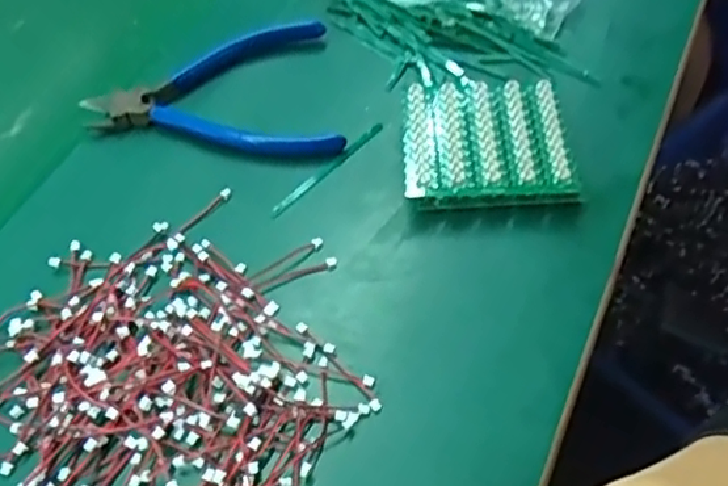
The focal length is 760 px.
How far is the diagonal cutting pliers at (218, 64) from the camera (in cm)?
43.3
